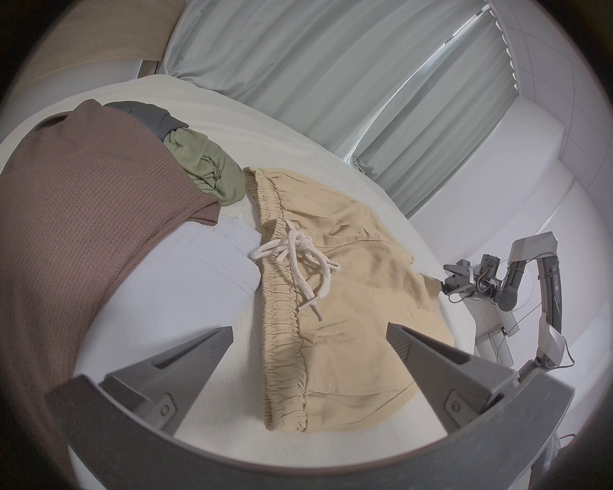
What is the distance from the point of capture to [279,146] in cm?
45.2

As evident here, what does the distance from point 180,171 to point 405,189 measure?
6.531 ft

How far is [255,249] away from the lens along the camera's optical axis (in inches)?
6.04

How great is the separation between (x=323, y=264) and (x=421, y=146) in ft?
5.917

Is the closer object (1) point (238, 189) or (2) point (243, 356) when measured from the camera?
(2) point (243, 356)

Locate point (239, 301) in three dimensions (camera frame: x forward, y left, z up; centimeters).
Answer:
(12.0, 5.2, -4.4)

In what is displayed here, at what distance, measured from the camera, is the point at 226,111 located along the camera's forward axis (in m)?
0.447

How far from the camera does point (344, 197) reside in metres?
0.460

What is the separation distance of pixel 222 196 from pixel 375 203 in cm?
69.9

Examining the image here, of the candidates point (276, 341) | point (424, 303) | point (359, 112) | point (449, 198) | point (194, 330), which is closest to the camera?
point (194, 330)

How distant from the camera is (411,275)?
0.272m

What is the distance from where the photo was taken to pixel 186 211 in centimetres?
10.2

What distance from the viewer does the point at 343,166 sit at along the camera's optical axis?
0.943 m

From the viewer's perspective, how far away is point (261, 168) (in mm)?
267

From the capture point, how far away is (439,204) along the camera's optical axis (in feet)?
5.519

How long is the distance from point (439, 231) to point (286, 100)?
6.861 ft

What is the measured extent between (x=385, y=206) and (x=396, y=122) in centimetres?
82.4

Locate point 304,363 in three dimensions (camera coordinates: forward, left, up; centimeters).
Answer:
(11.0, 0.2, -9.0)

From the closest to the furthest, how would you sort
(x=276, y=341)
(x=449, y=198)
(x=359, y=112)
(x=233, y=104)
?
(x=276, y=341) < (x=233, y=104) < (x=359, y=112) < (x=449, y=198)

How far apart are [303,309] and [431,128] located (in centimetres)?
186.2

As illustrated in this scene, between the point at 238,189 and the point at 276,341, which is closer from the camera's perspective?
the point at 276,341

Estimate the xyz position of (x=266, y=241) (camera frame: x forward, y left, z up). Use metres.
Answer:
(0.178, 0.044, 0.004)

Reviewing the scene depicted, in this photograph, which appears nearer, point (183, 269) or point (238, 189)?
point (183, 269)
